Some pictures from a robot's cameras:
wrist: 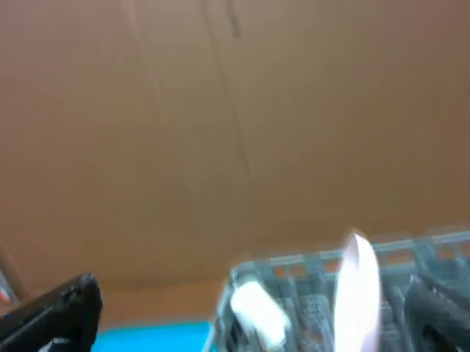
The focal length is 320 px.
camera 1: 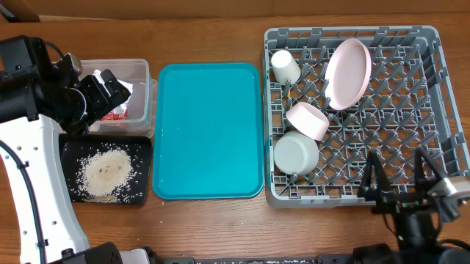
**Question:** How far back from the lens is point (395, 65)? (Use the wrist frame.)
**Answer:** 0.550 metres

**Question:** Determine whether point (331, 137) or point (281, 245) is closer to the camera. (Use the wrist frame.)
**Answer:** Point (331, 137)

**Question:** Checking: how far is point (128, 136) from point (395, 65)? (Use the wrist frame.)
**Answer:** 0.561 metres

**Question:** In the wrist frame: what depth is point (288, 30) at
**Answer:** 0.571 metres

